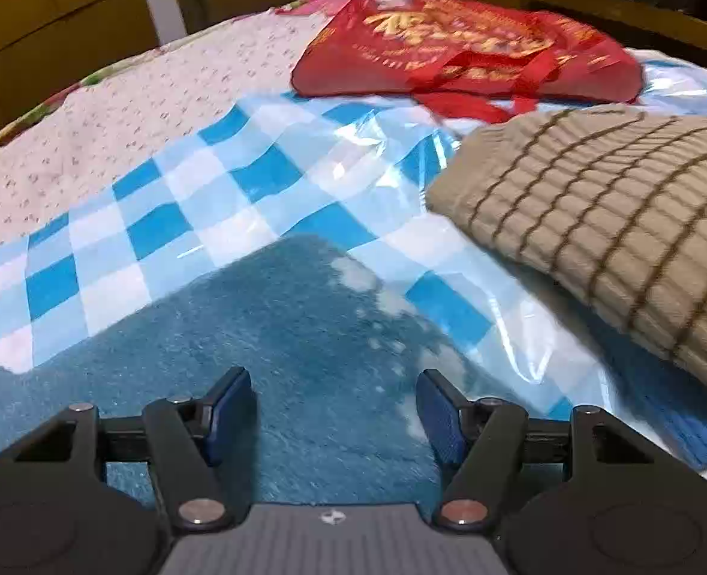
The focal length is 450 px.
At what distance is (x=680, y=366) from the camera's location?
16.6 centimetres

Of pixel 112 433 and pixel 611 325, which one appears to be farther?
pixel 611 325

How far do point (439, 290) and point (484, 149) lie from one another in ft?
0.364

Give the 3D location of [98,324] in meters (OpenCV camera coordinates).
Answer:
(-0.187, 0.028, 0.291)

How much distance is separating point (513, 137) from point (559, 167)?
1.96 inches

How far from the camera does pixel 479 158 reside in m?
0.296

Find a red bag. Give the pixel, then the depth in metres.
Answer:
(460, 44), 0.478 metres

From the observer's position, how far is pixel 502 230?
25.8 centimetres

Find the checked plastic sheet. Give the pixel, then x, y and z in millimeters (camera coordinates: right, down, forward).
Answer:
[119, 218], at (-223, -65, 382)

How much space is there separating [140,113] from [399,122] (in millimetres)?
468

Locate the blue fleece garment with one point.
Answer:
(268,338)

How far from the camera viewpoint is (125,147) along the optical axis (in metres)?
0.538

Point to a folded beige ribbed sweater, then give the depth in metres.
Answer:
[646, 242], 0.175 metres

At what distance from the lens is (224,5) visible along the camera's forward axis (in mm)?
2146

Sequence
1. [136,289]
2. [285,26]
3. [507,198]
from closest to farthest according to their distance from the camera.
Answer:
[507,198] → [136,289] → [285,26]

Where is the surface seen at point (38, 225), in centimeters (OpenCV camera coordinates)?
(-35.1, -6.7, 40.7)

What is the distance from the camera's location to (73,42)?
1.488m

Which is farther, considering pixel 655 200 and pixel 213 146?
pixel 213 146

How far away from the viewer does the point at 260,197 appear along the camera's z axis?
37.2 cm

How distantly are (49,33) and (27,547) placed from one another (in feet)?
7.157

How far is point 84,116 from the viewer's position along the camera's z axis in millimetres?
603
